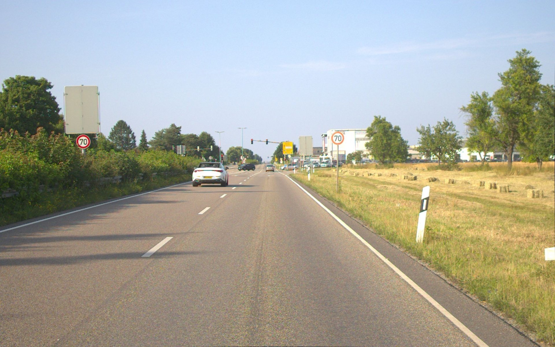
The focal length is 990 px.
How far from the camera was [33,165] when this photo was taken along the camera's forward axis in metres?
26.9

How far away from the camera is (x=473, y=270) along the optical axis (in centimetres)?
1322

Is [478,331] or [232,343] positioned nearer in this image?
[232,343]

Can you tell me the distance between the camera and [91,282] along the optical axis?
39.7 ft

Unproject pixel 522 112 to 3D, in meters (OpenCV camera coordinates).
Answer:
(19.35, -4.51, 77.62)

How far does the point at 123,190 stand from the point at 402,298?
28.4 metres

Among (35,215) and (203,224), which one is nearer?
(203,224)

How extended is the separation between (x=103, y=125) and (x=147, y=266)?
2913 cm

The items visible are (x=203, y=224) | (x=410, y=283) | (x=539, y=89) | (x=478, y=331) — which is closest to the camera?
(x=478, y=331)

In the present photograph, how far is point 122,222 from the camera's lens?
23.2 metres

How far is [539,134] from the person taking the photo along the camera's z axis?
7730 centimetres

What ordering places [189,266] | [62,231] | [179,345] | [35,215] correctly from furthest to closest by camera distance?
[35,215] > [62,231] > [189,266] > [179,345]

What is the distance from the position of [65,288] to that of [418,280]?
4.35 meters

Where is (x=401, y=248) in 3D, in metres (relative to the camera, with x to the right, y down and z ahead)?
(2.16, 1.34, 16.99)

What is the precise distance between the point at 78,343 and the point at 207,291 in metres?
3.24

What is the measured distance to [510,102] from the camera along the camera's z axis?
76467mm

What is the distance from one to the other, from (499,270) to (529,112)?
65.6 metres

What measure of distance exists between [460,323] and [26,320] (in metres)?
4.06

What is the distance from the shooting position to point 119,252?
52.3 feet

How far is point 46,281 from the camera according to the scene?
12.2 meters

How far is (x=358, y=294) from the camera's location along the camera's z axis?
11167 mm

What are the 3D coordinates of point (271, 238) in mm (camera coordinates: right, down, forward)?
(-76, 1296, 19002)

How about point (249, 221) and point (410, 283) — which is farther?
point (249, 221)
